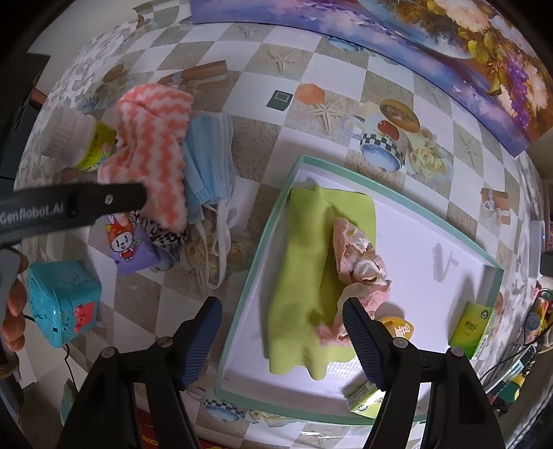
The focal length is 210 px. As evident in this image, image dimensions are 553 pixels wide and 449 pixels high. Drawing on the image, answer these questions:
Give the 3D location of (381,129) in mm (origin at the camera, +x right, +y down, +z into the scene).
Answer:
(106, -119, 181)

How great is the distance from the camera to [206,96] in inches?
7.15

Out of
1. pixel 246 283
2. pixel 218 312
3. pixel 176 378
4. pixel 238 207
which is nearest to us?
pixel 176 378

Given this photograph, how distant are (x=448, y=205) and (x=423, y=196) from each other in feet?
0.14

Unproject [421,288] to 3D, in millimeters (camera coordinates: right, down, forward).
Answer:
(150, 48, 185)

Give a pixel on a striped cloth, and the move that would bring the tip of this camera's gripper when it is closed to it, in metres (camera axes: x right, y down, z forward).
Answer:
(152, 152), offset (-0.101, -0.108, 0.004)

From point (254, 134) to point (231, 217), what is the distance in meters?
0.08

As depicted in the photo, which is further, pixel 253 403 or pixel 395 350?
pixel 253 403

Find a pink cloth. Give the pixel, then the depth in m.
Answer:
(359, 266), 0.149 m

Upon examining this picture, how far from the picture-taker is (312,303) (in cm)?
15.8

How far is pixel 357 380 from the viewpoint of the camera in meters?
0.19

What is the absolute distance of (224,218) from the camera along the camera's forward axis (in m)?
0.18

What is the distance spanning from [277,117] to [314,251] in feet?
0.44

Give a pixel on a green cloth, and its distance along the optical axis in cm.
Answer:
(303,276), 16.1 cm

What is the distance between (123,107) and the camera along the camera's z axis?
124 mm

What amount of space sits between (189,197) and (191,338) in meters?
0.12

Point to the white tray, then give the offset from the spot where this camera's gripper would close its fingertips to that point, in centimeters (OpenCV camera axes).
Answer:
[414,242], offset (13.4, -3.7, 5.4)

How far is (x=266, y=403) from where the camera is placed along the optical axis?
173mm

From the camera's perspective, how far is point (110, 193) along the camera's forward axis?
0.306 feet

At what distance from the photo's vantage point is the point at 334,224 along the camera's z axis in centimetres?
16.8

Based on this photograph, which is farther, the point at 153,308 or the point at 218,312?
the point at 153,308
